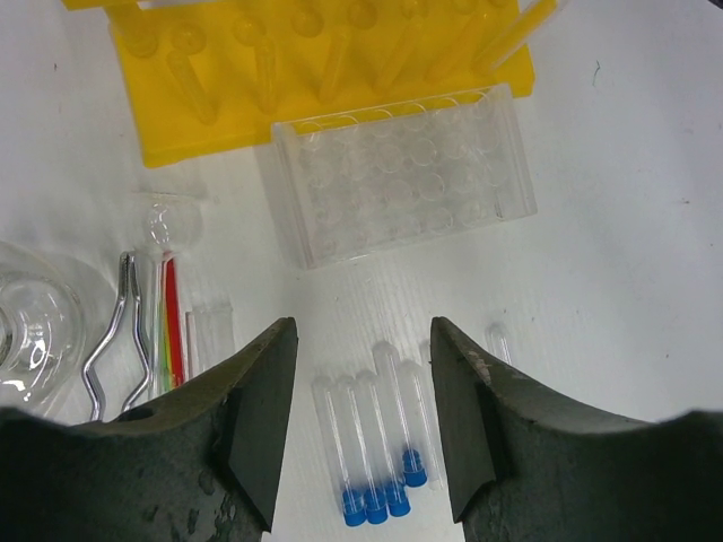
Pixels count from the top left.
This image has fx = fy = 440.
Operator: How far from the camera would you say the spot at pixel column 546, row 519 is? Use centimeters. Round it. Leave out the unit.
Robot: 6
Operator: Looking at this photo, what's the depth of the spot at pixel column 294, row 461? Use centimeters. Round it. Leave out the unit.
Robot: 25
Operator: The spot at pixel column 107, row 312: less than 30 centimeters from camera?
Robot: Yes
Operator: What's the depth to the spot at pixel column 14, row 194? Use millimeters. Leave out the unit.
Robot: 223
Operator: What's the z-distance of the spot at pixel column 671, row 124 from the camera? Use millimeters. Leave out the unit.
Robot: 305
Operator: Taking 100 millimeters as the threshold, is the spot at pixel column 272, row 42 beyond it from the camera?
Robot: Yes
